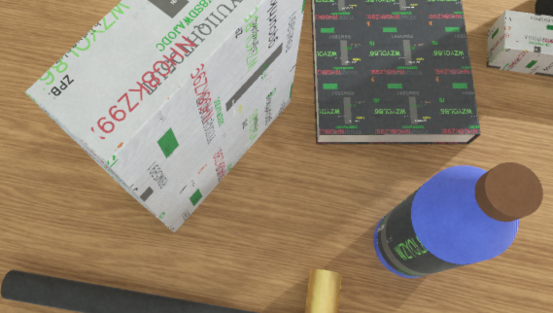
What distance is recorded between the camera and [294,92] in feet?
1.595

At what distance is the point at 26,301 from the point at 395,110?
36.4 cm

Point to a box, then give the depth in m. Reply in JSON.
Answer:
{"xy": [185, 69], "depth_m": 0.258}

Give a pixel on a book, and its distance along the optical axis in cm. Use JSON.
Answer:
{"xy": [390, 45], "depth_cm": 47.7}

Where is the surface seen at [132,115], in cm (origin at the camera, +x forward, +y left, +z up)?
(24.9, 7.5, 2.1)

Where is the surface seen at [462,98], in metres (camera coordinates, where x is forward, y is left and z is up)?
(0.461, -0.170, 0.053)

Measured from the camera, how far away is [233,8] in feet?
0.890

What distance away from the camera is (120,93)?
25.2 centimetres

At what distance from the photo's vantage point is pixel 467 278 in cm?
43.5

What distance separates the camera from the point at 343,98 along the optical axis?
1.500 feet

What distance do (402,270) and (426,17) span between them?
24.6cm

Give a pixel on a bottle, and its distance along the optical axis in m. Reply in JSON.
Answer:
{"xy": [457, 219], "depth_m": 0.293}

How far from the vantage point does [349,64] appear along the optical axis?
1.538 ft

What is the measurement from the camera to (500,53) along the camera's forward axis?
1.564ft

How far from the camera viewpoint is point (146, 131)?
0.254 meters

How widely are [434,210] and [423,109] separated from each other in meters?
0.172
